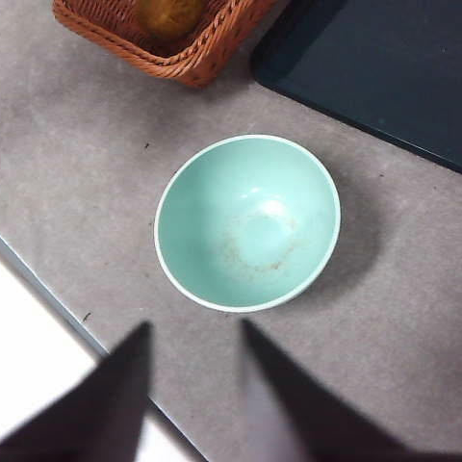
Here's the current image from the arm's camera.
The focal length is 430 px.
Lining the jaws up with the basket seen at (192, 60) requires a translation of 1mm left and 73mm up.
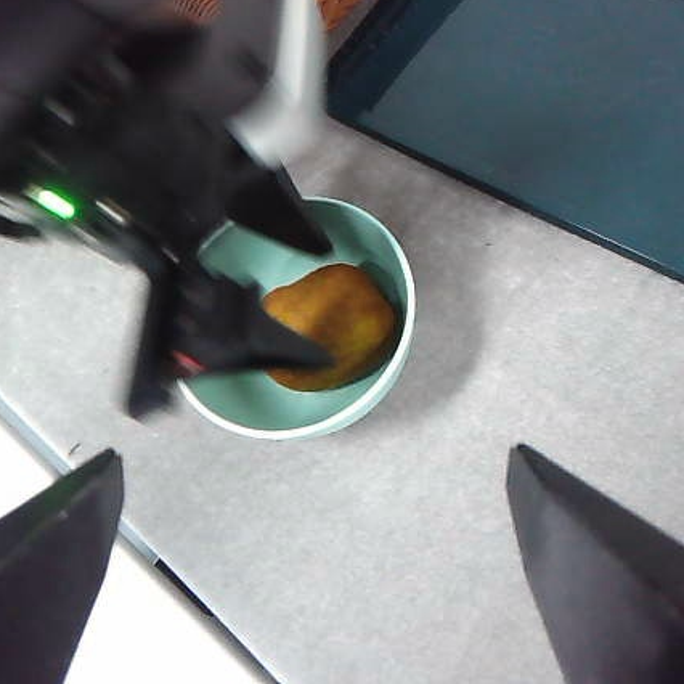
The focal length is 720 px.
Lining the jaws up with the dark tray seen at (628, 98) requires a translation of 164mm right and 31mm up.
